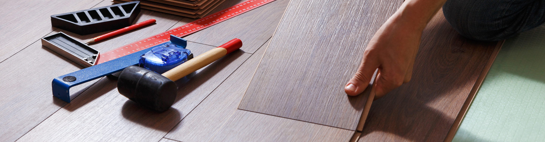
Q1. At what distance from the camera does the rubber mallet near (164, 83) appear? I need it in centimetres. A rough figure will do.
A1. Roughly 67 centimeters.

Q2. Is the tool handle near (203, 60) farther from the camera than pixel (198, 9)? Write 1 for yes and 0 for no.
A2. 0

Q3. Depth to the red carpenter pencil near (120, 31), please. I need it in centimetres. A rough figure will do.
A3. Looks like 101 centimeters.

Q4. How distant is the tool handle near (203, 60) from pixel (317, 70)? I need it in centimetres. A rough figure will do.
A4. roughly 23 centimeters

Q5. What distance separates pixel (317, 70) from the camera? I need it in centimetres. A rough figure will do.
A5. Approximately 76 centimeters.

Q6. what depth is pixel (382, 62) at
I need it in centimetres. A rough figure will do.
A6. Estimated at 67 centimeters.

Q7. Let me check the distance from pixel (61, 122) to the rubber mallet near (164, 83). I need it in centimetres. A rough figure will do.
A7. Close to 20 centimeters.

